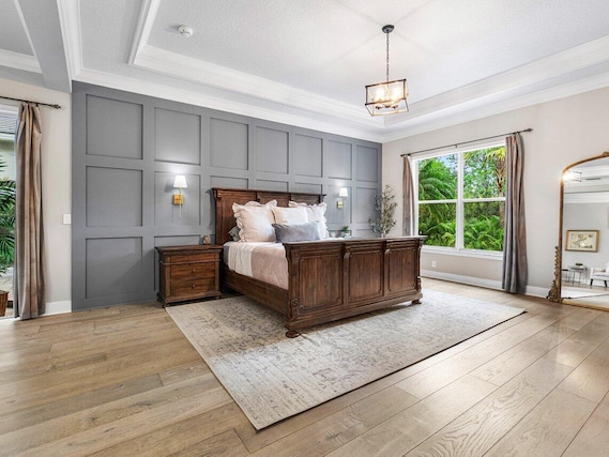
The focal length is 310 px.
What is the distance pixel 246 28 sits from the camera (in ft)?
10.7

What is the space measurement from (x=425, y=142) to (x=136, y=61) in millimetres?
4916

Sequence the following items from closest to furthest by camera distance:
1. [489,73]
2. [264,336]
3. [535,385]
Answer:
1. [535,385]
2. [264,336]
3. [489,73]

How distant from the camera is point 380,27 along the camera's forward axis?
3.23 m

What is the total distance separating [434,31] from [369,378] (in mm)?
3472

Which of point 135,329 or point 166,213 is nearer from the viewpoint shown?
point 135,329

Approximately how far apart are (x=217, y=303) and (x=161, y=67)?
302 centimetres

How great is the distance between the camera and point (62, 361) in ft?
8.02

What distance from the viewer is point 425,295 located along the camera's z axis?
4.49 metres

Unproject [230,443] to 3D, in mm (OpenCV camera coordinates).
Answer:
(-370, 1080, 1556)

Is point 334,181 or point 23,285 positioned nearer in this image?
point 23,285

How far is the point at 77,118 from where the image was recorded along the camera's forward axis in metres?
3.79

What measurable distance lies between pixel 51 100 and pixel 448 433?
5.02 m

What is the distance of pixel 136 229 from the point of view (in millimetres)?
4138

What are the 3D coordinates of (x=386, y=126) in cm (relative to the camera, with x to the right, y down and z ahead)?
(163, -201, 609)

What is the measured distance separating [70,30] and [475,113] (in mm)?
5509

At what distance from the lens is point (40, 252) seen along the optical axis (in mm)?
3605

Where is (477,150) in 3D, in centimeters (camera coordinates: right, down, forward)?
(302, -136, 535)

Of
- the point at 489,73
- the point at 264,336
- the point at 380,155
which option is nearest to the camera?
the point at 264,336

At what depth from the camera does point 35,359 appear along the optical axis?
2.49m

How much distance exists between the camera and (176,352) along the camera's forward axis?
103 inches

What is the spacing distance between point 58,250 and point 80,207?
58cm

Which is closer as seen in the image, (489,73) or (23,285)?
(23,285)
